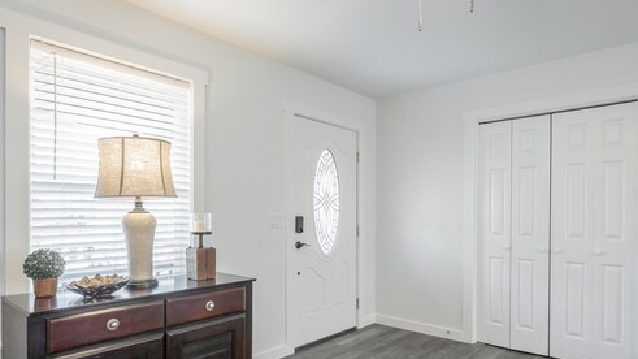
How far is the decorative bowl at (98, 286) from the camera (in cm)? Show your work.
Edge pixels: (68, 289), (129, 280)
Physical size ≈ 30.1 cm
Size in the image = √((129 - 68)² + (289 - 280)²) = 62 px
Focal length ≈ 410 px
Depth = focal length · physical size / size in the image = 410 · 30.1 / 62 = 199.0 cm
